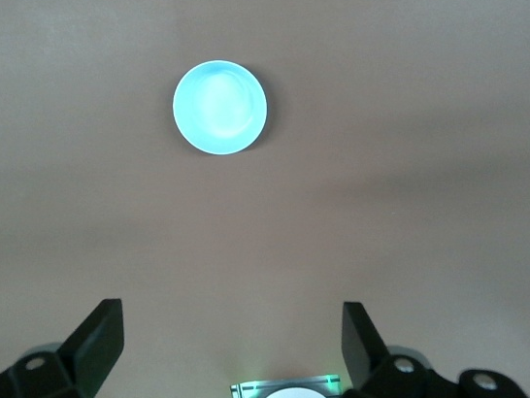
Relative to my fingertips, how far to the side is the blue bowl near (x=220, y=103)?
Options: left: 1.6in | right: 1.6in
left: 1.6in
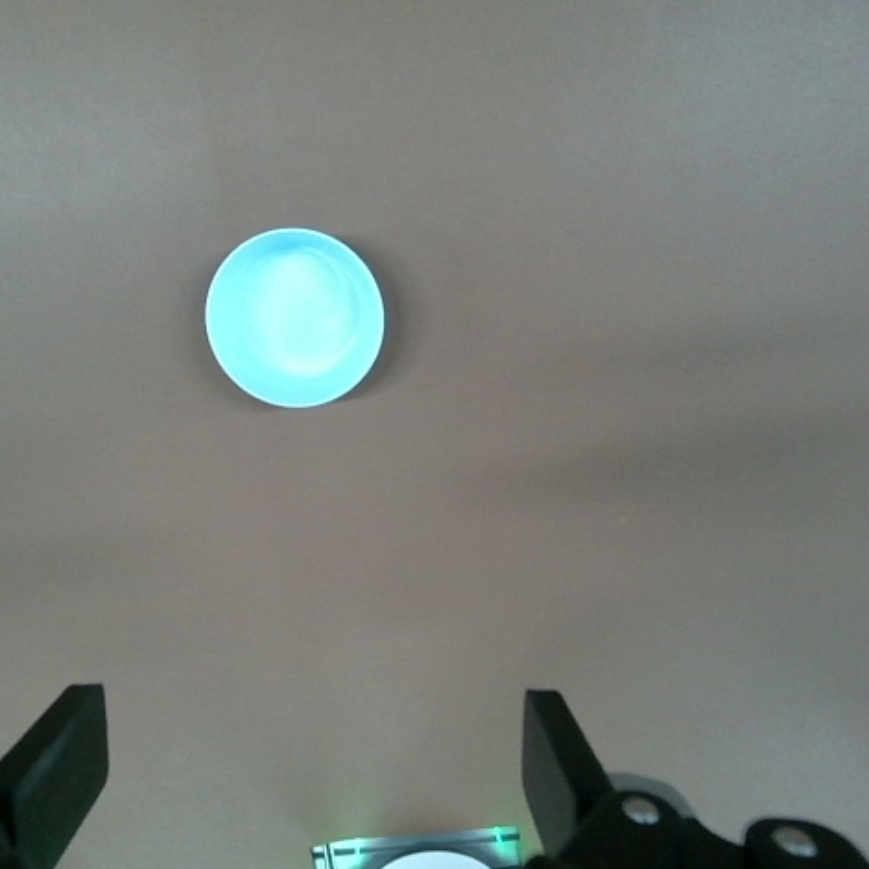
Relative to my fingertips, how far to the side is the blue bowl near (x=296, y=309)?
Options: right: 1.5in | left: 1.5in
left: 1.5in
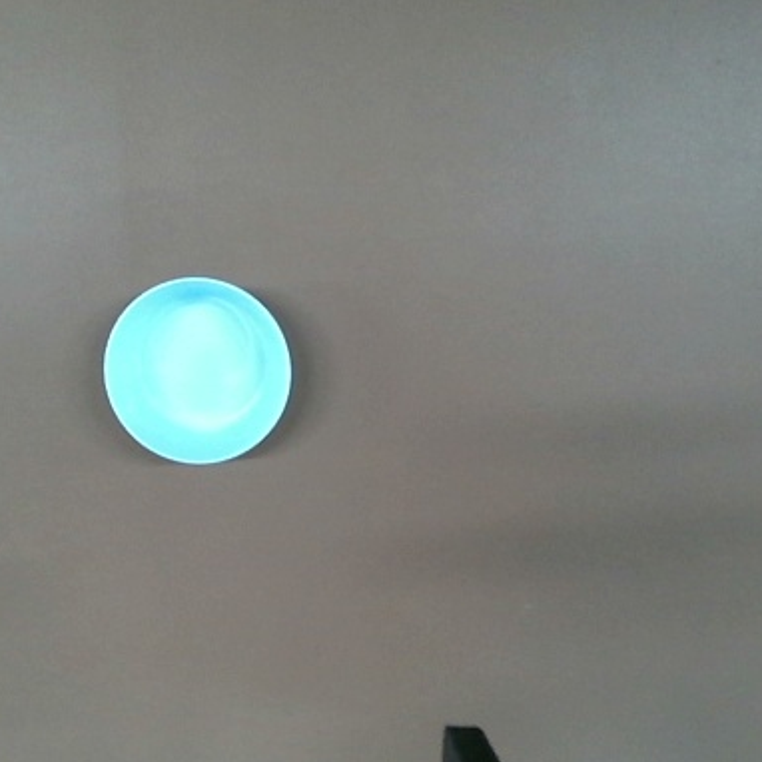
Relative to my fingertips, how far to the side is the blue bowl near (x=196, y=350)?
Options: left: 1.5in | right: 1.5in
left: 1.5in
